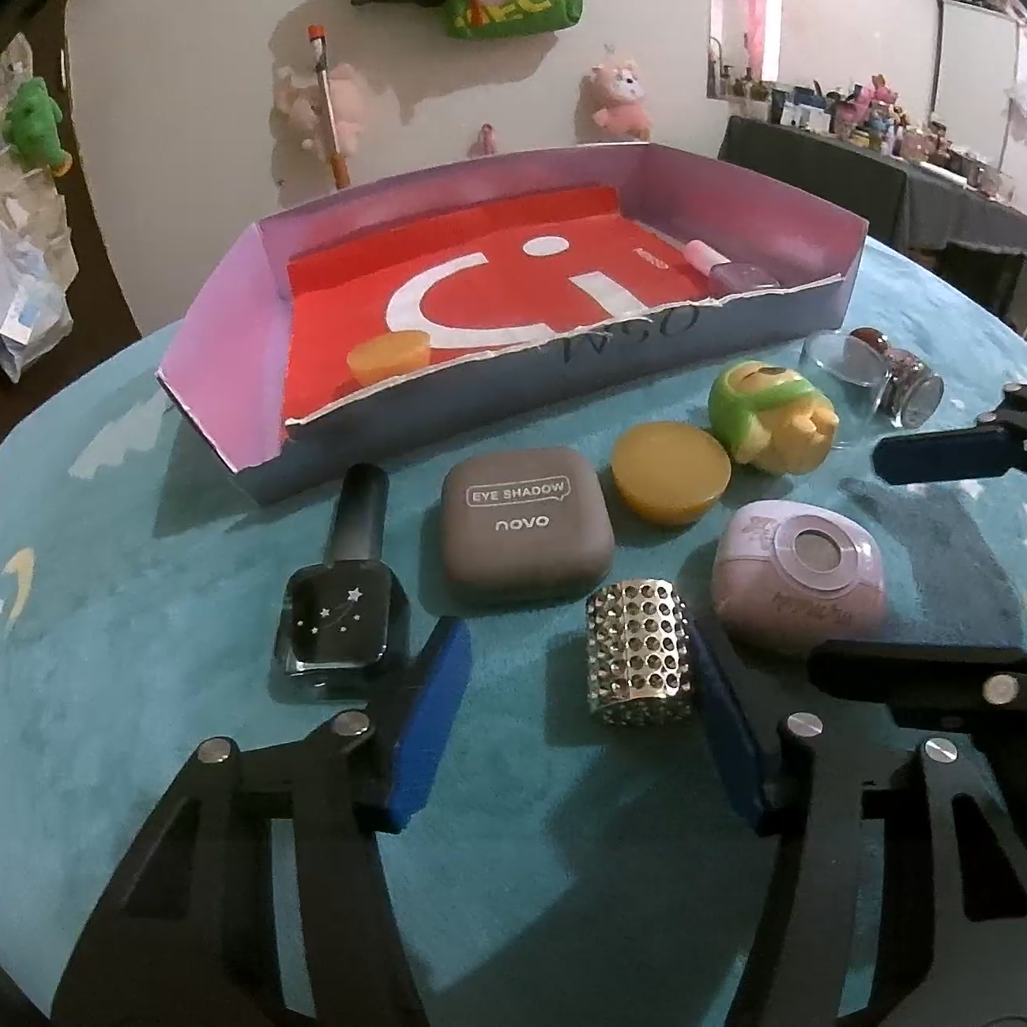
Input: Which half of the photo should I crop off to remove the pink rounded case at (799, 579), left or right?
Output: Right
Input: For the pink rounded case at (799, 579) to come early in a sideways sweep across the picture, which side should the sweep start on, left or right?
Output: Right
